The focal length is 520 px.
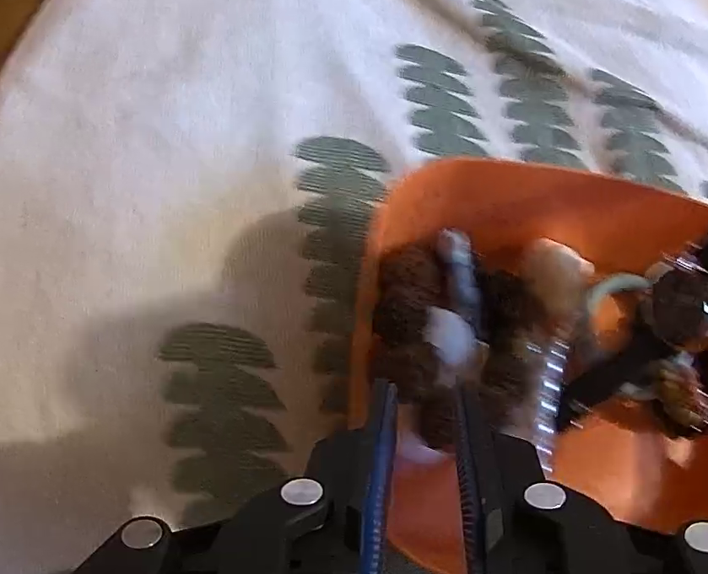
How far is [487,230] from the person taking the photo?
0.708 ft

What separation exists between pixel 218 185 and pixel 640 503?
0.793 ft

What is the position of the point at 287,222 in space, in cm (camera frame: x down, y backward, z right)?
(-2.8, -22.8, -3.0)

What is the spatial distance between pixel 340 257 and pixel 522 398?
0.324 feet

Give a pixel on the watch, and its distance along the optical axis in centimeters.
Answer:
(680, 297), 16.3 centimeters

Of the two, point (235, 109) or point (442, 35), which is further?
point (442, 35)

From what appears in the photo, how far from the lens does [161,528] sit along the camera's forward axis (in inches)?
2.80

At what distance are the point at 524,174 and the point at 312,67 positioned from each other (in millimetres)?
135

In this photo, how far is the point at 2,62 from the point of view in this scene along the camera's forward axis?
754 mm

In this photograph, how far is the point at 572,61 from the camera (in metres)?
0.287

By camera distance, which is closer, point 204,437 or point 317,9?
point 204,437

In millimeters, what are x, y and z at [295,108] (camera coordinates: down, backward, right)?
(-89, -250, -31)

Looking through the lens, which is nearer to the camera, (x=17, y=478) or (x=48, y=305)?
(x=17, y=478)

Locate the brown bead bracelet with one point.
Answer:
[412,297]

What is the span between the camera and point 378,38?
11.14 inches

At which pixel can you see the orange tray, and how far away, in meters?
(600, 479), 0.203 meters

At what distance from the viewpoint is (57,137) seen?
228 mm

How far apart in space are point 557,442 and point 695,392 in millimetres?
69

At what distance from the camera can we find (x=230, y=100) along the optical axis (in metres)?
0.244

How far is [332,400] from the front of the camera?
20.5 centimetres
